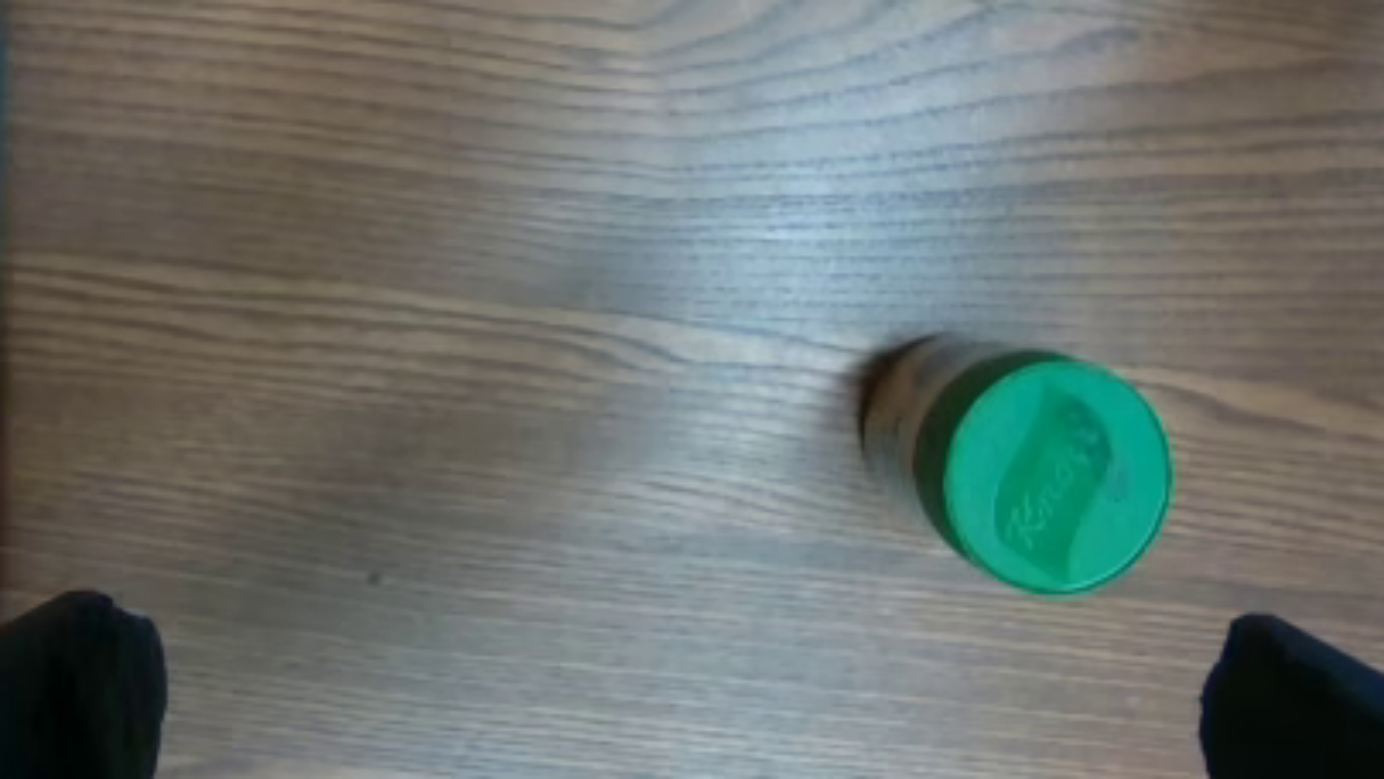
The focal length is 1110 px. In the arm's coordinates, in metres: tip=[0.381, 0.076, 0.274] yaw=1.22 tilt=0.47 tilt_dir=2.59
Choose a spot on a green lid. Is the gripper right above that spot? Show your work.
Green lid: at (1061, 456)
Where the gripper would land: (590, 370)
Error right in the image ≈ 0.127 m
Error up in the image ≈ -0.014 m
Image right, in the arm's axes = (cos(yaw), sin(yaw)) = (cos(1.22), sin(1.22)) = (0.344, 0.939)
Image up, in the arm's axes = (-sin(yaw), cos(yaw)) = (-0.939, 0.344)
Move = error right * image right + error up * image up = 0.127 * (0.344, 0.939) + (-0.014) * (-0.939, 0.344) = (0.057, 0.114) m
Target = tip + move = (0.381, 0.076) + (0.057, 0.114) = (0.438, 0.190) m
Length of the move = sqrt(0.057^2 + 0.114^2) = 0.127 m
Lined up (within 0.02 m)? 0.127 >= 0.02, so no
